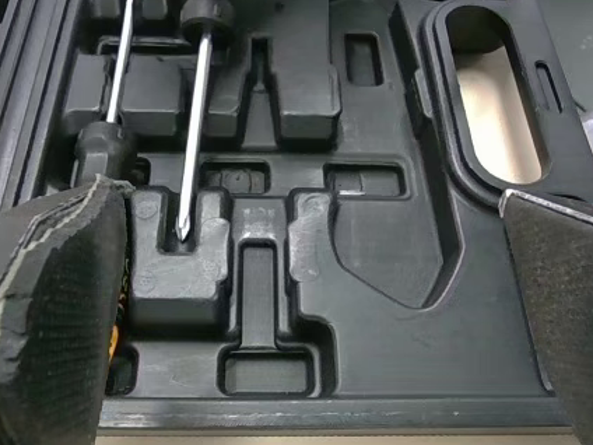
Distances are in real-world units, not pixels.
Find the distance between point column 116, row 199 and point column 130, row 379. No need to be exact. around 0.08 metres
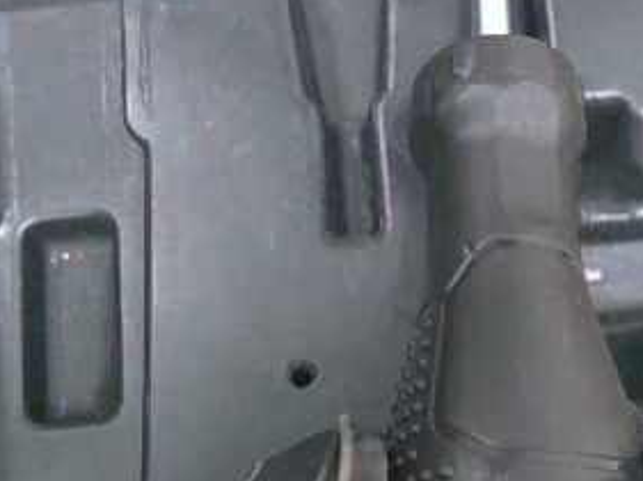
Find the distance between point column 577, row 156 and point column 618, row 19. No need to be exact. around 0.04 metres
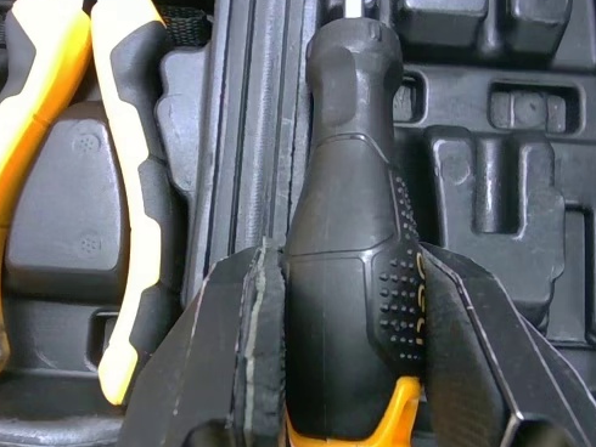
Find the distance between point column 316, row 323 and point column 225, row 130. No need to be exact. around 0.06 metres
